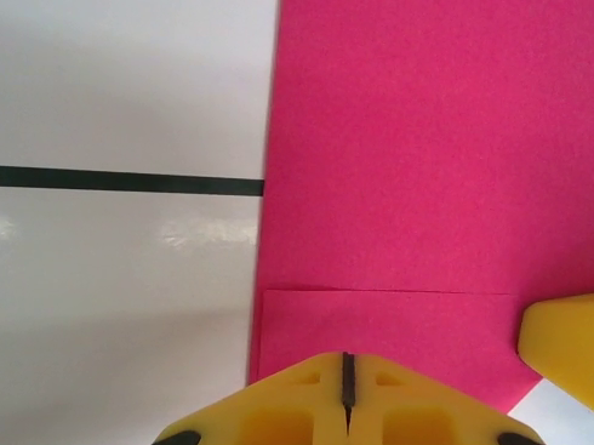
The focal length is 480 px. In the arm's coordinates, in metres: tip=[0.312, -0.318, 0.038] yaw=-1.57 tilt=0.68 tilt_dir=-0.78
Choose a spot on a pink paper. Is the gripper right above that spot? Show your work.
Pink paper: at (394, 325)
Spot straight below the gripper: (294, 344)
Gap right in the image ~ 0.028 m
Gap up in the image ~ 0.002 m
Image right, in the arm's axes = (cos(yaw), sin(yaw)) = (cos(-1.57), sin(-1.57)) = (0.001, -1.000)
Image up, in the arm's axes = (-sin(yaw), cos(yaw)) = (1.000, 0.001)
Move = gap right * image right + gap up * image up = 0.028 * (0.001, -1.000) + 0.002 * (1.000, 0.001) = (0.002, -0.028) m
Target = tip + move = (0.312, -0.318) + (0.002, -0.028) = (0.314, -0.346) m
Length of the move = sqrt(0.002**2 + (-0.028)**2) = 0.028 m
Lined up (within 0.02 m)? 0.028 >= 0.02, so no
